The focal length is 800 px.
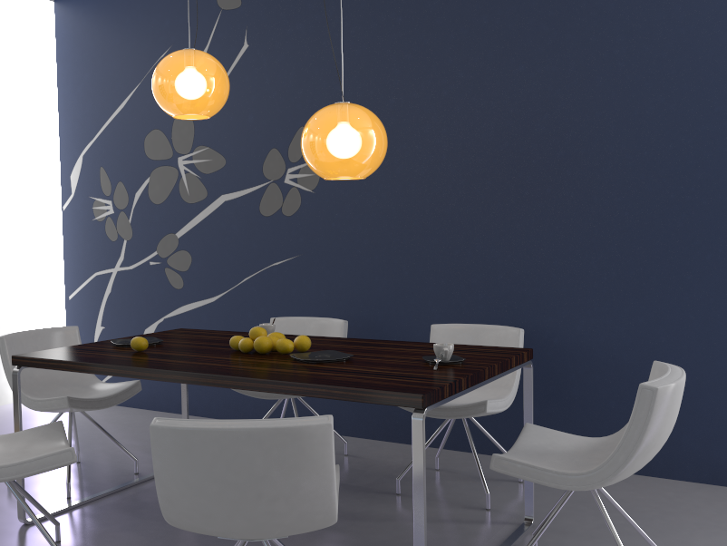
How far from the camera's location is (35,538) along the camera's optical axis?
3455 mm

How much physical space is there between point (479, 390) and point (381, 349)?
0.80 m

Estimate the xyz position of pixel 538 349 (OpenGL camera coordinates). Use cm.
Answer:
(97, -43, -452)

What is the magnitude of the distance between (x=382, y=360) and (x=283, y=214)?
7.46ft

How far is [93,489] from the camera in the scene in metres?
4.13

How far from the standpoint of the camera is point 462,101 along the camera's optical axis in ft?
15.3

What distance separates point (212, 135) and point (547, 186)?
2408mm

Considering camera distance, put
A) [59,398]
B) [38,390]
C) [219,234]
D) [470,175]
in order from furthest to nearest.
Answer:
[219,234]
[470,175]
[38,390]
[59,398]

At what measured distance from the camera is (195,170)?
568 cm

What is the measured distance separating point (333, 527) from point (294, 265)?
2.13 metres

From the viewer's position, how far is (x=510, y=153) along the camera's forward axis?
14.9ft

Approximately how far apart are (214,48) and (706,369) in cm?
372

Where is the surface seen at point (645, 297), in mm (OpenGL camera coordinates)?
(1461, -129, -4233)

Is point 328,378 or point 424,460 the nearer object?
point 424,460

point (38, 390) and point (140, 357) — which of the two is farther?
point (38, 390)

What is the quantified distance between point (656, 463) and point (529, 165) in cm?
171

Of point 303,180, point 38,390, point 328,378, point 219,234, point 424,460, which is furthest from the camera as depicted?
point 219,234

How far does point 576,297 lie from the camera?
4409 mm

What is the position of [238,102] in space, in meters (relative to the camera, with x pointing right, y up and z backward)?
(-0.85, 1.16, -5.46)

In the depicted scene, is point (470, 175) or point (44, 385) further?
point (470, 175)

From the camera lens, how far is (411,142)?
15.9 feet

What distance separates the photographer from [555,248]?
4.45 metres

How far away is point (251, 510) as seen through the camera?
2177 millimetres
